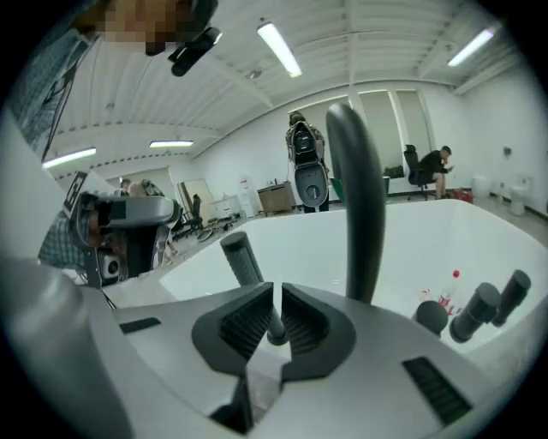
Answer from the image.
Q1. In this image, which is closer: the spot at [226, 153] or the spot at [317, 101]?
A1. the spot at [317, 101]

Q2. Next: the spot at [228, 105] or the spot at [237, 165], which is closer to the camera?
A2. the spot at [228, 105]

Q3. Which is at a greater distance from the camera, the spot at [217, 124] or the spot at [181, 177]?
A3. the spot at [181, 177]

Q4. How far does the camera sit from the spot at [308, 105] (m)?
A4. 2.71 metres

